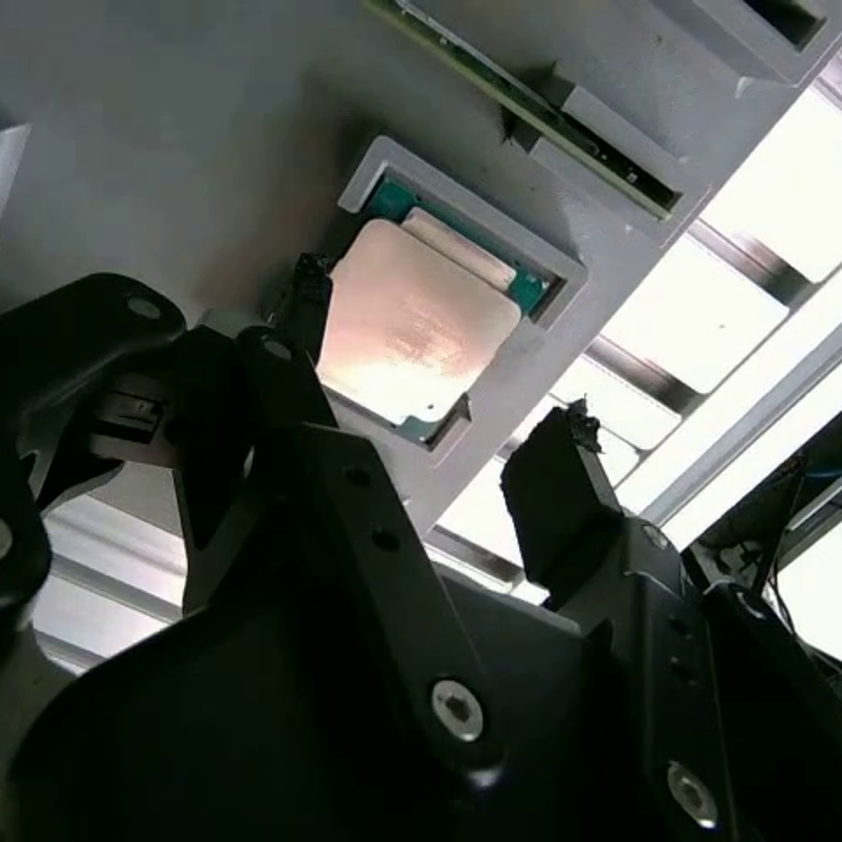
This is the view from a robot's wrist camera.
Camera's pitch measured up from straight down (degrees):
35 deg
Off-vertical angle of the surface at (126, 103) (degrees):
90 deg
